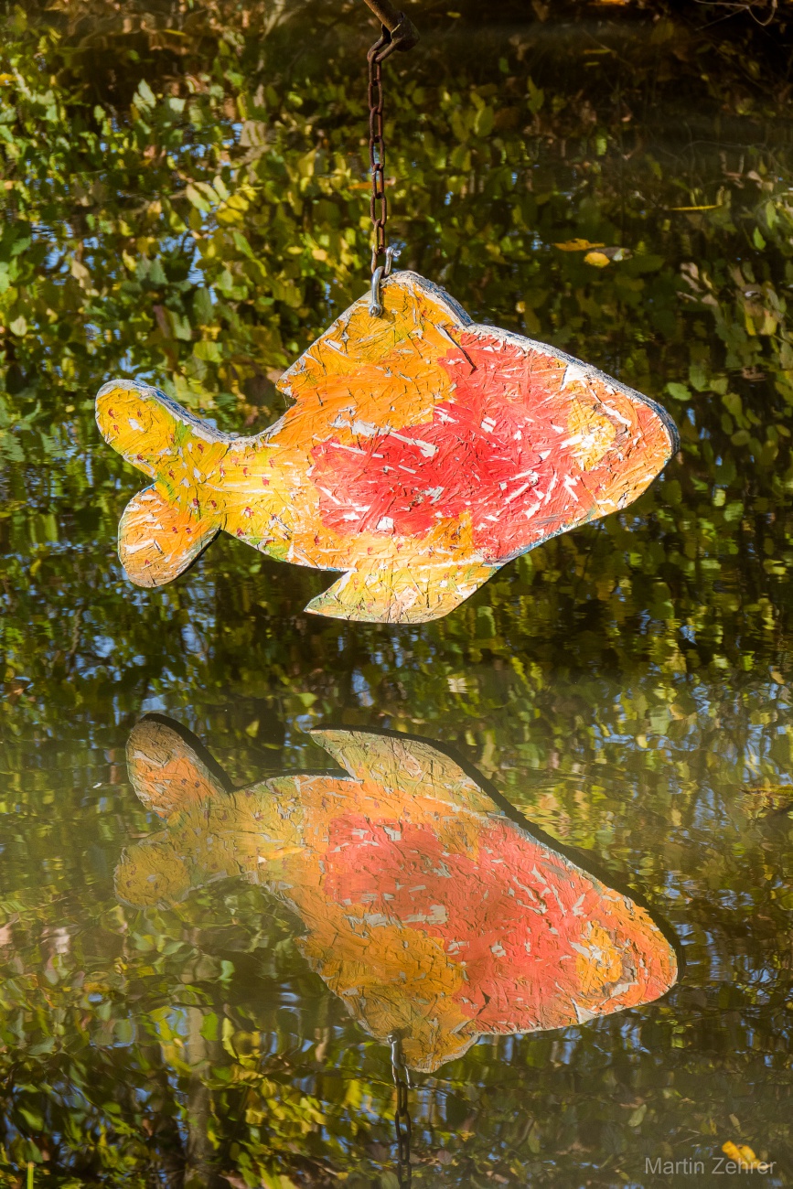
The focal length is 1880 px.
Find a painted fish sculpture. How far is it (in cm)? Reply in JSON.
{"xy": [391, 458], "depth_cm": 195.2}
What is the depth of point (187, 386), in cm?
265.3
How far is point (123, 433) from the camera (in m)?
2.04
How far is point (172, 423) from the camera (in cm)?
203.5
